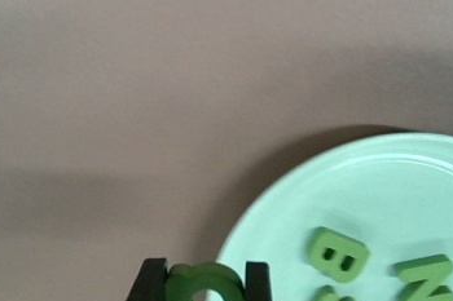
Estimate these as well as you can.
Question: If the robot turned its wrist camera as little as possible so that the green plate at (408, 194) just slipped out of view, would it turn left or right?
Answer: left

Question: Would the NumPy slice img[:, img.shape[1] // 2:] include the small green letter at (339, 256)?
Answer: yes

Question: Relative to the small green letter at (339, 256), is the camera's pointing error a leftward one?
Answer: yes

